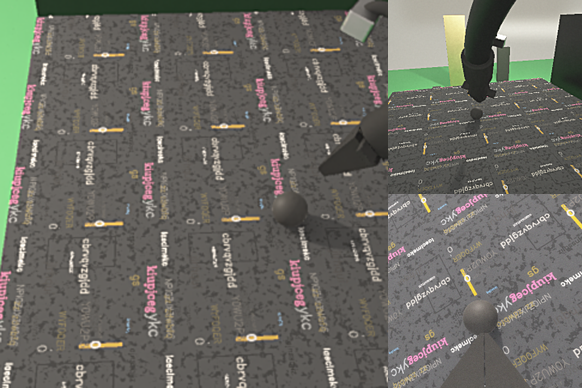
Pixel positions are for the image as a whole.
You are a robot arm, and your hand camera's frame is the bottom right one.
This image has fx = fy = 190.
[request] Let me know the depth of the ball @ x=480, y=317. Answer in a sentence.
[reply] From where the picture was taken, the ball @ x=480, y=317 is about 8.2 inches away.
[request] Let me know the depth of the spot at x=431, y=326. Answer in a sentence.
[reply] From where the picture was taken, the spot at x=431, y=326 is about 10.5 inches away.
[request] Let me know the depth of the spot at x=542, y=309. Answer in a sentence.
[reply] From where the picture was taken, the spot at x=542, y=309 is about 9.3 inches away.
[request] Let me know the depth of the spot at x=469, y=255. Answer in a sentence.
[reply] From where the picture was taken, the spot at x=469, y=255 is about 10.9 inches away.
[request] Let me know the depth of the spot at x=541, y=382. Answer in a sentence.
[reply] From where the picture was taken, the spot at x=541, y=382 is about 8.6 inches away.
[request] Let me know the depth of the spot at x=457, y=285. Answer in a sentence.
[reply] From where the picture was taken, the spot at x=457, y=285 is about 10.6 inches away.
